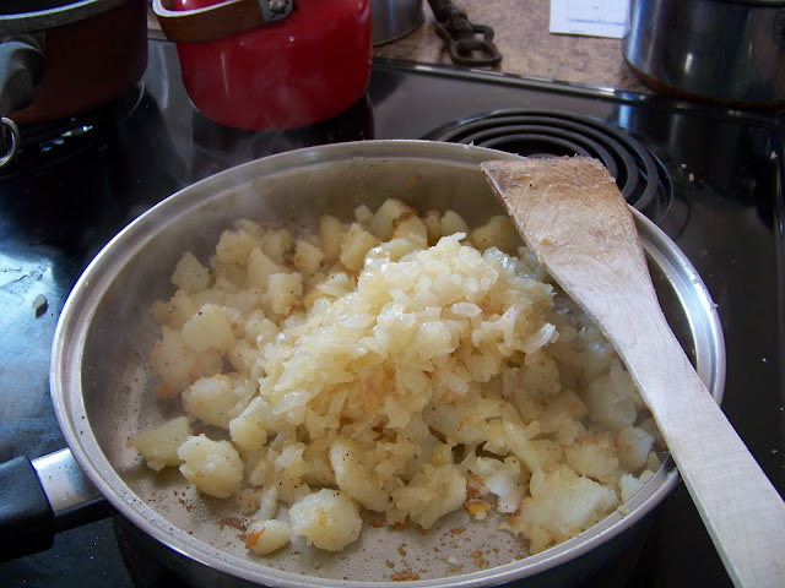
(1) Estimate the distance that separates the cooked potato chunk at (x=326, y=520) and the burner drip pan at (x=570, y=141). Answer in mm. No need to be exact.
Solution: 267 mm
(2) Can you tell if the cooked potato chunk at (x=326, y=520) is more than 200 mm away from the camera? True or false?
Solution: true
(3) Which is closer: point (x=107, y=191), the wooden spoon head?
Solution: the wooden spoon head
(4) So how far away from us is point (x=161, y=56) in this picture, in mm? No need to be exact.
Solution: 688 mm
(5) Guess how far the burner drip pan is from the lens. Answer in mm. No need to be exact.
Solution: 580 mm
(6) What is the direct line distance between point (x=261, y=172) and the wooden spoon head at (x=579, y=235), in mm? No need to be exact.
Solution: 159 mm
